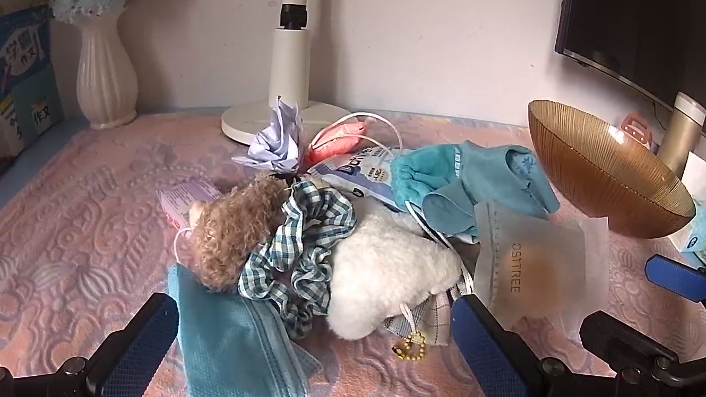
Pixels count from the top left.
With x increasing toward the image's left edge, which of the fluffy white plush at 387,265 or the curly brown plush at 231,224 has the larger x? the curly brown plush
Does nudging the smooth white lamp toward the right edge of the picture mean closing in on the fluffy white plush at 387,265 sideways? yes
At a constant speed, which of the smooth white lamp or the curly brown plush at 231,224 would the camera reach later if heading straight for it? the smooth white lamp
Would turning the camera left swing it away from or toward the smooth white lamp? toward
